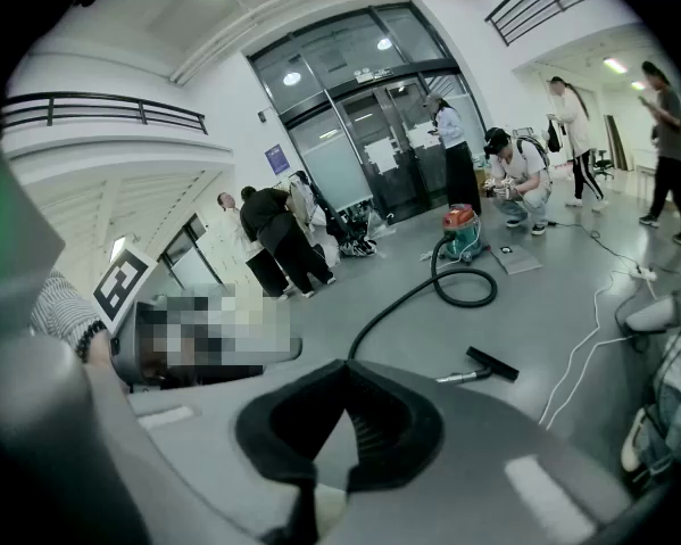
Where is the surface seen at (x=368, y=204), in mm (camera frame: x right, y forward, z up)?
(507, 2972, 1238)

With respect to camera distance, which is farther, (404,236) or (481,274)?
(404,236)

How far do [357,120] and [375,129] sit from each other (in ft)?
1.12

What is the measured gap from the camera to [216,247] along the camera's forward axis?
2.86 metres

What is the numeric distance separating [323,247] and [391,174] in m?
1.74

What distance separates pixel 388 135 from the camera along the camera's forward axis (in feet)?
7.90

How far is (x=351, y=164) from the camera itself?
2.71 meters

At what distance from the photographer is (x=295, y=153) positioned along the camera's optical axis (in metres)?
2.49

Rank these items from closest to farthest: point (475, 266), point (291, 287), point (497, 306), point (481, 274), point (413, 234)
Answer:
point (497, 306) < point (481, 274) < point (475, 266) < point (413, 234) < point (291, 287)

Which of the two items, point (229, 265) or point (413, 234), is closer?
point (413, 234)

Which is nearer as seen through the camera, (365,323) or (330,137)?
(365,323)

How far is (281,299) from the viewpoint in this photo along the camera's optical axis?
92.62 inches

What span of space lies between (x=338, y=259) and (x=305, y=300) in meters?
0.91

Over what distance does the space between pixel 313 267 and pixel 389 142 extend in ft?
8.09

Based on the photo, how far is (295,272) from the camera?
6.383 ft

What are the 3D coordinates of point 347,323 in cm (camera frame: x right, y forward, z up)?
(5.3, 133.4, -40.8)

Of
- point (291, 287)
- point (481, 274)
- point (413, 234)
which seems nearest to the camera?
point (481, 274)

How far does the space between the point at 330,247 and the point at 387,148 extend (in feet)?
6.43

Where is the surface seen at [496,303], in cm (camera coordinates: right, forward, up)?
(93.9, 80.7, -18.2)

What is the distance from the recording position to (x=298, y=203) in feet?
7.91

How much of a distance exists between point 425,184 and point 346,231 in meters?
1.73

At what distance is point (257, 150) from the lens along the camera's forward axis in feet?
8.04

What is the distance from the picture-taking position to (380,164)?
8.639 feet
